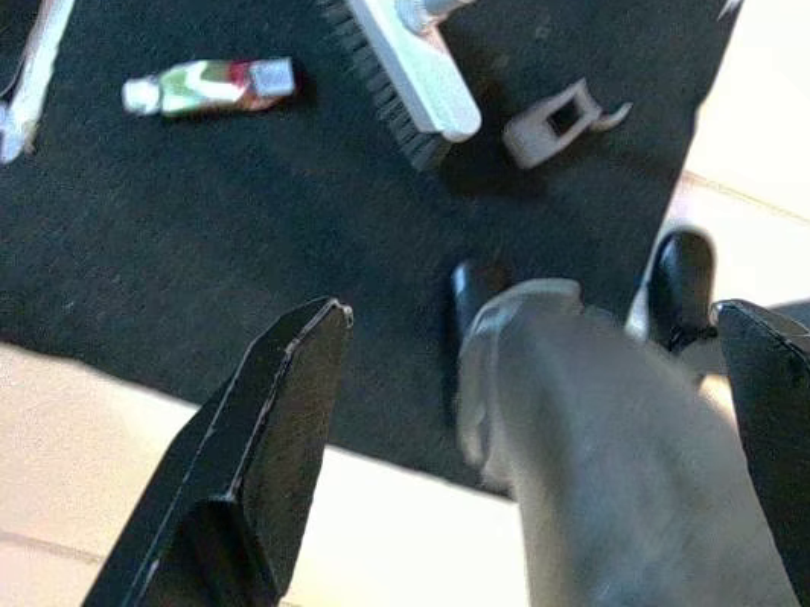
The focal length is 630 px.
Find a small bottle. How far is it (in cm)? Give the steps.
Position in the image: (207, 87)
Opposite edges: (121, 93), (295, 80)
Apparent span = √((295 - 121)² + (93 - 80)²) = 174 px
Real span ≈ 16.5 cm
Distance = focal length · real span / apparent span = 630 · 16.5 / 174 = 59.7 cm
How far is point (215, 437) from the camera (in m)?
0.072
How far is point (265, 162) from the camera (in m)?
0.613
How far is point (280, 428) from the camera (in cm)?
7.8
